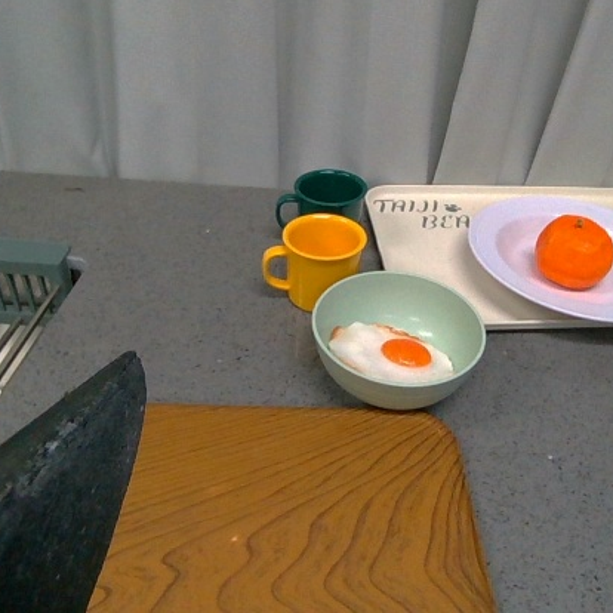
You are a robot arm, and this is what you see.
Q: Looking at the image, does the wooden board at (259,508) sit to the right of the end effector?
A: No.
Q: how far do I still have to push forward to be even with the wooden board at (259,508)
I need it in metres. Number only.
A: 0.164
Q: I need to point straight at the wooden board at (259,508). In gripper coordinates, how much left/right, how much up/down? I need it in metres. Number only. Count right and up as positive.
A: -0.055, -0.247
